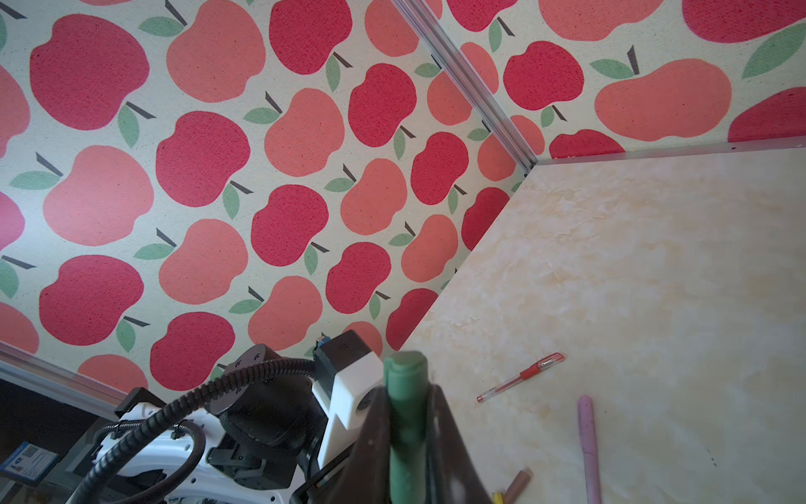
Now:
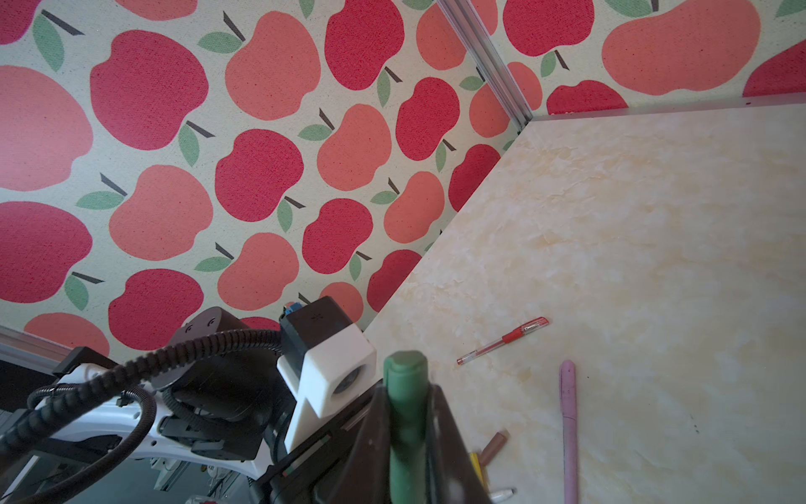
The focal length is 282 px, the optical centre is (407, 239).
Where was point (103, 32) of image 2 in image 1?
[170, 115]
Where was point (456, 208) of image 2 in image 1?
[469, 247]
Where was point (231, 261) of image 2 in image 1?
[261, 303]
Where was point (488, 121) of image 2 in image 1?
[495, 166]
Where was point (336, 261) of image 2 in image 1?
[357, 300]
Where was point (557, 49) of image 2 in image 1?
[554, 104]
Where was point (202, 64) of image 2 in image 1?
[246, 134]
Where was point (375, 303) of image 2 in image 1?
[393, 342]
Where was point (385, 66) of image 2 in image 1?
[401, 125]
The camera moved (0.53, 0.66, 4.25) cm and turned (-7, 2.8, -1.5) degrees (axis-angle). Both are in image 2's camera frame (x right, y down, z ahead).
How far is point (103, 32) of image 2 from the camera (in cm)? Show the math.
In image 1: (170, 115)
Lens distortion: small, but non-square pixels can throw off triangulation
Depth ≈ 44.4 cm
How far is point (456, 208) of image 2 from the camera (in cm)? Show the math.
In image 1: (469, 247)
Lens distortion: small
With the camera's turn undone = (469, 247) rotated by (7, -2.8, 1.5) degrees = (455, 214)
Shift in y = 214 - 208 = 6 px, too small to triangulate
Depth ≈ 77.7 cm
